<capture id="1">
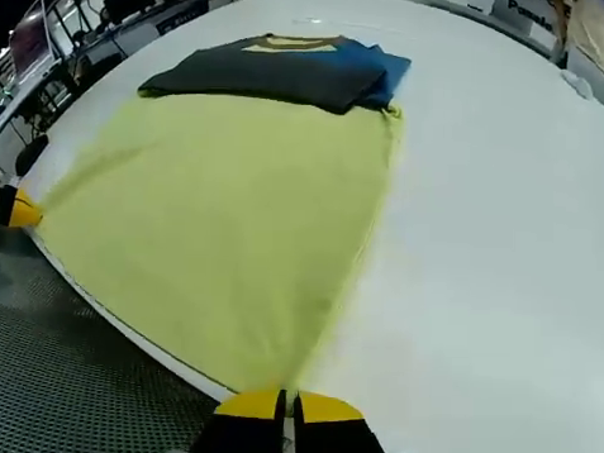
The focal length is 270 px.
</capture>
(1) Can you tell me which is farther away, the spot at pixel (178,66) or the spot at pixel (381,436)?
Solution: the spot at pixel (178,66)
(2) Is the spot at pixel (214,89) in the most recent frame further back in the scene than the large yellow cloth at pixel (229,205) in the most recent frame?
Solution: yep
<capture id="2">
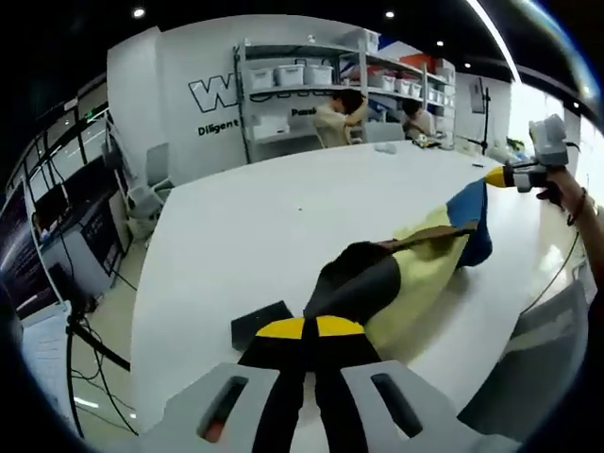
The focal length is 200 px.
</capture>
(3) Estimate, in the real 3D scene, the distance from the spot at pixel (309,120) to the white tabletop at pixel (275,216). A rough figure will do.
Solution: 2.28 m
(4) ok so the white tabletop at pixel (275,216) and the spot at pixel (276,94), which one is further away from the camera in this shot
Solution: the spot at pixel (276,94)
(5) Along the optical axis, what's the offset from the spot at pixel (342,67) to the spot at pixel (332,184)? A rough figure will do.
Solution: -1.67 m
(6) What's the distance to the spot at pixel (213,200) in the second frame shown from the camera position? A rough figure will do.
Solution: 0.68 m
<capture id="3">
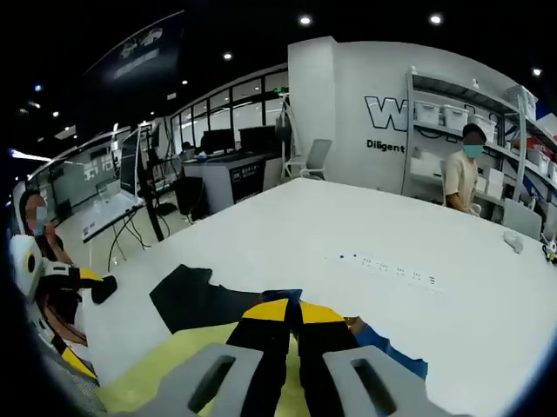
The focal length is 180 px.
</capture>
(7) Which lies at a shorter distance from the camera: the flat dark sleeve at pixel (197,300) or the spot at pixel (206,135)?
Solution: the flat dark sleeve at pixel (197,300)
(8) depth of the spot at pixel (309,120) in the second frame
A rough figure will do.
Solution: 2.37 m
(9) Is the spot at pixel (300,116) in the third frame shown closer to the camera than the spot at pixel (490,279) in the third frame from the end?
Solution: nope
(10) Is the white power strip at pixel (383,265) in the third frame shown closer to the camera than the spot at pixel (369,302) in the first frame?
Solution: nope
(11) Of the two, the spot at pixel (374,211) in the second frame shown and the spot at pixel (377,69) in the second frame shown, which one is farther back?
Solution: the spot at pixel (377,69) in the second frame shown
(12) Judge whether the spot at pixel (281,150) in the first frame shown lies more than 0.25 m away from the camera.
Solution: nope
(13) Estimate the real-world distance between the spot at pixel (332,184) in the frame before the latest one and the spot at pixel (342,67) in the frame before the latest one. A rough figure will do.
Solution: 2.90 m
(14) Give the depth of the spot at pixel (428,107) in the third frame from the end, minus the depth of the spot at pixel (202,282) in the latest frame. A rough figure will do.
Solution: -0.09 m
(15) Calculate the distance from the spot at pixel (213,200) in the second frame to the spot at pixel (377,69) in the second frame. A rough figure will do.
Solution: 3.61 m
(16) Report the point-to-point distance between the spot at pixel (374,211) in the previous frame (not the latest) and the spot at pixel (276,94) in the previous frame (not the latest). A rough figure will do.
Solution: 2.51 m
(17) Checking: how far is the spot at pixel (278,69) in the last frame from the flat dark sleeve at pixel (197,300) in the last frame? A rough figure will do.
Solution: 3.78 m
